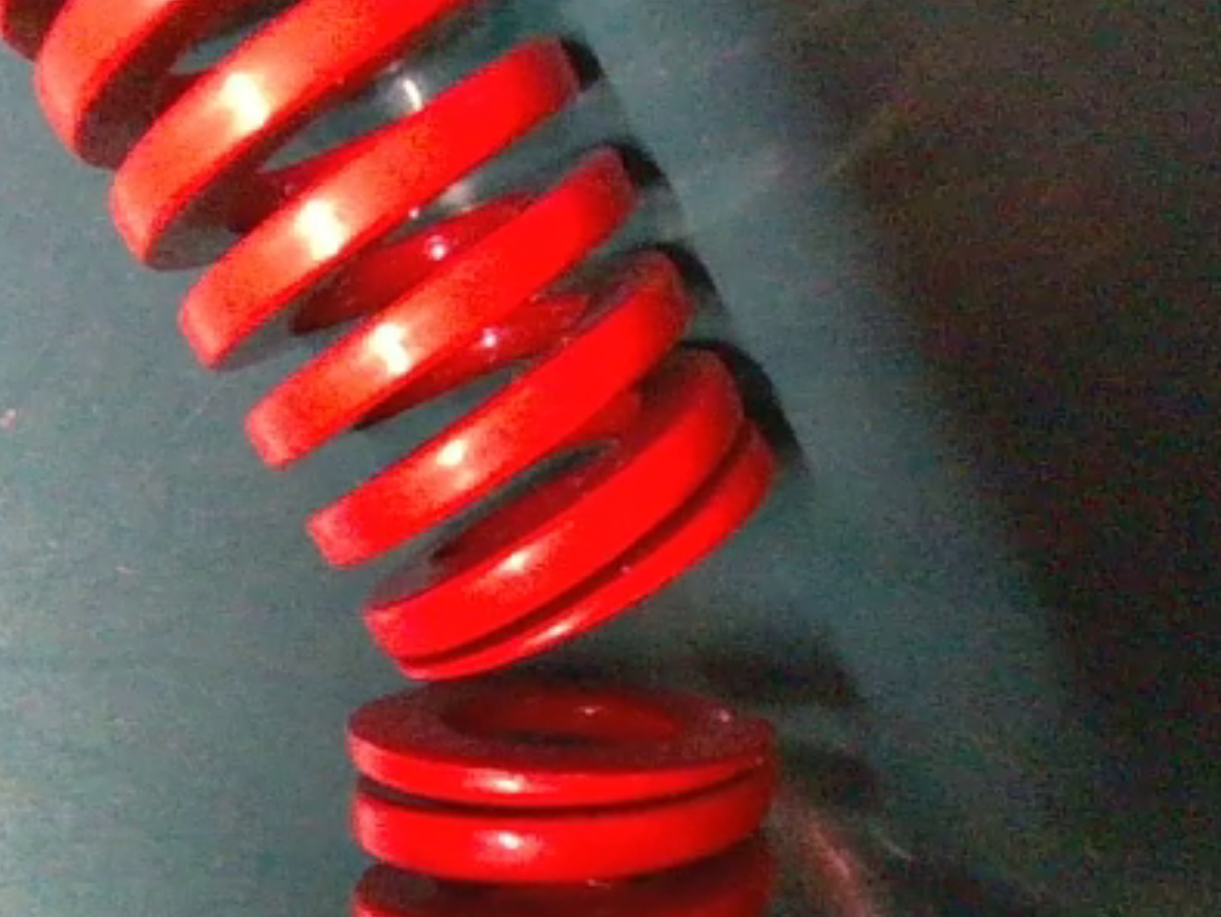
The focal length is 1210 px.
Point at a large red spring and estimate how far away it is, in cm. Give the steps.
Location: (612, 466)
Edge pixels: (184, 303), (575, 62)
Size in the image = sqrt((575 - 184)^2 + (303 - 62)^2) = 459 px
Real size: about 2.6 cm
Depth = focal length * real size / size in the image = 1210 * 2.6 / 459 = 6.9 cm
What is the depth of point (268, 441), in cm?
7.1
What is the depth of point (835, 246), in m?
0.068
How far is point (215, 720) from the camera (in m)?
0.089
